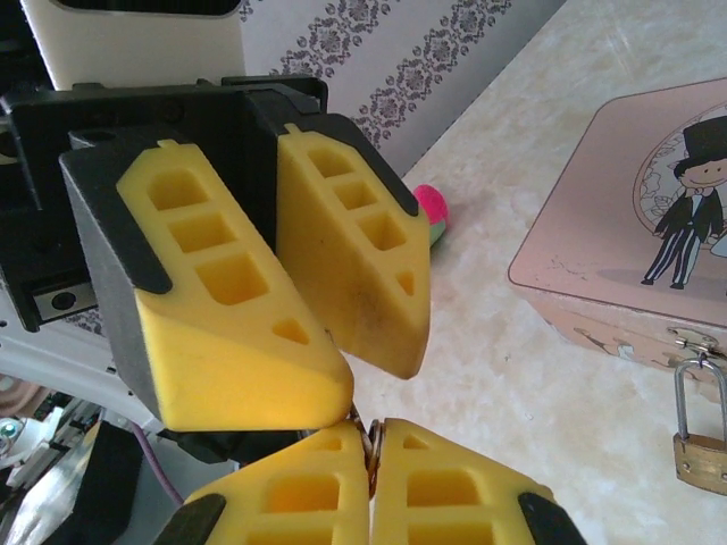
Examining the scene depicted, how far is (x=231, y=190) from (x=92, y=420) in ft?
4.140

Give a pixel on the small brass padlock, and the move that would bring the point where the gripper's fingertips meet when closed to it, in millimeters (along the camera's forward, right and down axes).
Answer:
(699,437), offset (153, 187, 54)

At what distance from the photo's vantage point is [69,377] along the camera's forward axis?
0.381 meters

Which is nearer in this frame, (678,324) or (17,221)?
(17,221)

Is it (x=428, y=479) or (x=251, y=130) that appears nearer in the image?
(x=428, y=479)

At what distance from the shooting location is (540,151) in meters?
0.507

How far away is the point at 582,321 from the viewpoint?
0.973 ft

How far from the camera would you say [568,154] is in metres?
0.471

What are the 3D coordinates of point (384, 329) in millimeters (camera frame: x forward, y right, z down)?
(100, 5, 12)

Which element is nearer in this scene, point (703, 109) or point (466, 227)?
point (703, 109)

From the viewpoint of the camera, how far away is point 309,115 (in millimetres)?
122

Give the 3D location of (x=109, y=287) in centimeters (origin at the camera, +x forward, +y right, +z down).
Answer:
(8.6, -4.9, 0.2)

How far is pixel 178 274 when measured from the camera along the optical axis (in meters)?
0.078

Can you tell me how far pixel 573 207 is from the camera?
31.3 centimetres

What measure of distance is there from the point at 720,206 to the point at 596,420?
6.14 inches

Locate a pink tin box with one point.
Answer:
(635, 228)

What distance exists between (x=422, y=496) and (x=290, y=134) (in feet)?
0.289

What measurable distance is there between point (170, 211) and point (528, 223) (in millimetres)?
426

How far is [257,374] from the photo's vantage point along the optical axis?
0.255 ft
